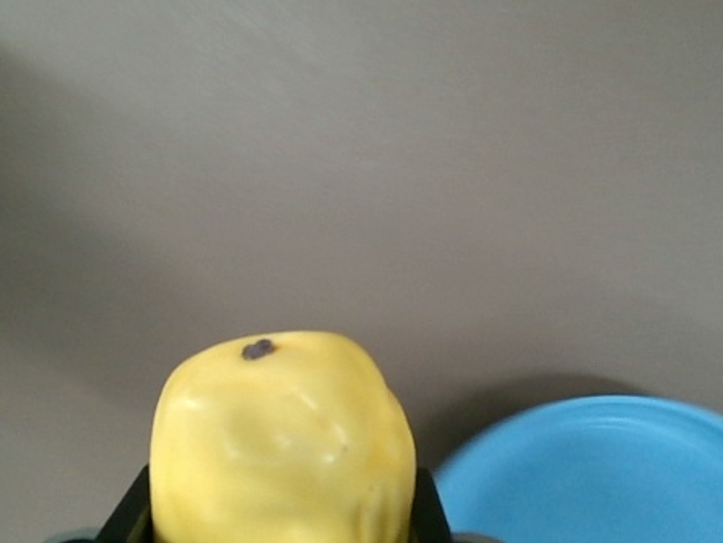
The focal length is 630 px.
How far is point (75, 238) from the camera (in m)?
0.340
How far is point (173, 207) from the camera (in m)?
0.329
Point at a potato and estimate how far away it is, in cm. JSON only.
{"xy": [281, 495], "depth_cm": 11.5}
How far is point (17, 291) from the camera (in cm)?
34.8
